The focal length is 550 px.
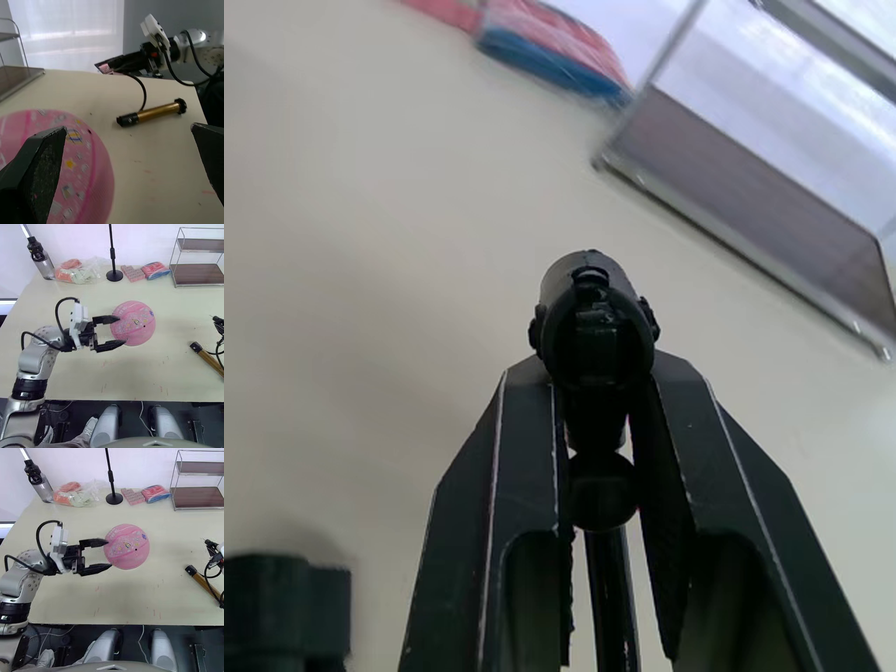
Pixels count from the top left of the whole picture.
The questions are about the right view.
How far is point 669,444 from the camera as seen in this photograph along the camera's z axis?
70 mm

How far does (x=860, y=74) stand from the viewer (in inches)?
16.77

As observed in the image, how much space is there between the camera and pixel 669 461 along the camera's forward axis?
0.069 meters

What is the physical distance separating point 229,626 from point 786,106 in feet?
2.090

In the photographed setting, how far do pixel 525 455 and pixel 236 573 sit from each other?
0.421 ft

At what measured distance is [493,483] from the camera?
0.065 meters

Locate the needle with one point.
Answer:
(594, 318)

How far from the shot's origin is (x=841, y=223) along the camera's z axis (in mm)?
622

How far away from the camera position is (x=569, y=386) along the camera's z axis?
8.3 cm

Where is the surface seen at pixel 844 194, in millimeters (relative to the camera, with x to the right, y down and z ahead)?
(316, -158, 619)

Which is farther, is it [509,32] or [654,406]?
[509,32]

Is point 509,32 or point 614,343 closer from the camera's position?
point 614,343

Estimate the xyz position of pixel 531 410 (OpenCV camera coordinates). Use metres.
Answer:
(-0.004, 0.010, 0.075)

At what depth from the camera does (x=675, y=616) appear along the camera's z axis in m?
0.068

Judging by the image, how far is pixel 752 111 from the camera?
0.596 m

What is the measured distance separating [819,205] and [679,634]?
2.126 feet

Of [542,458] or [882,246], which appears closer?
[542,458]

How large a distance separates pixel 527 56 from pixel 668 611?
0.529 metres
